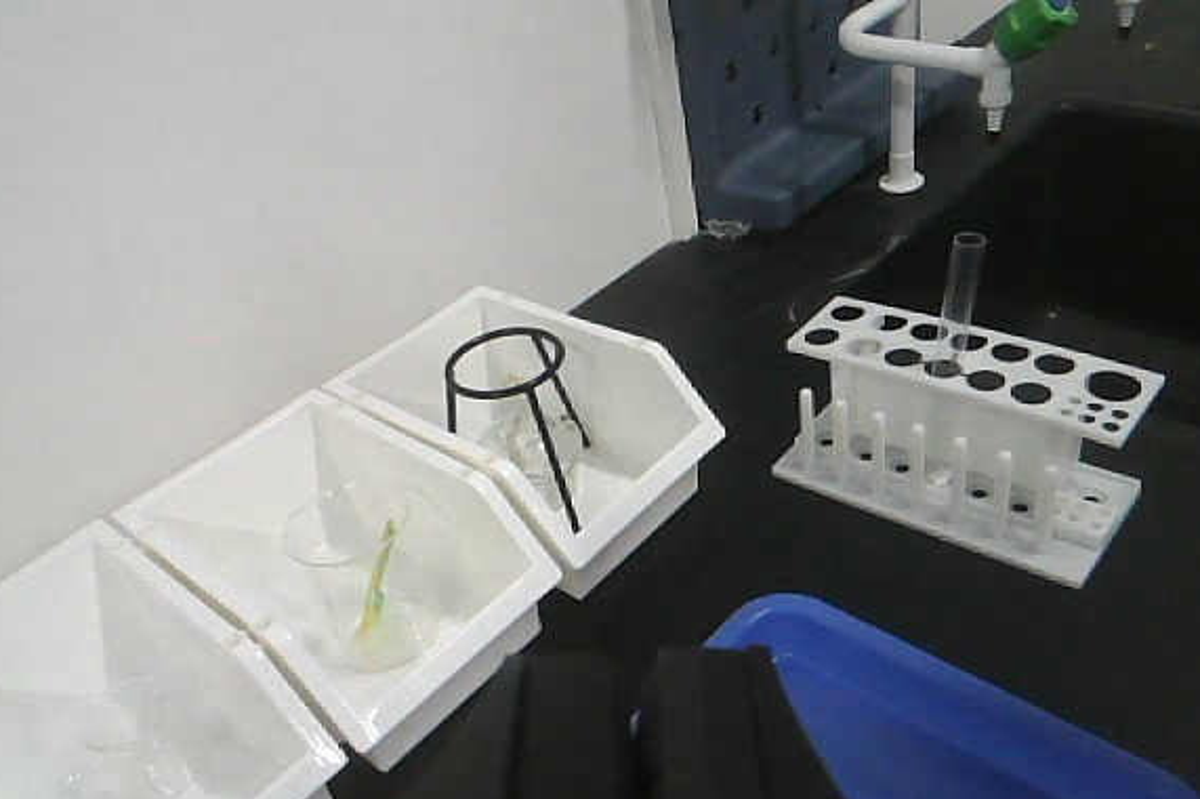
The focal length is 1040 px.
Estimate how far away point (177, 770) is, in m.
0.602
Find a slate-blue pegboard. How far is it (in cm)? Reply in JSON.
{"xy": [787, 110], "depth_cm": 107.2}
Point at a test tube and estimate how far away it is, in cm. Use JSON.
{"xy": [967, 242], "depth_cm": 61.2}
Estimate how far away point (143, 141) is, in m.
0.650
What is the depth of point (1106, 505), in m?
0.659
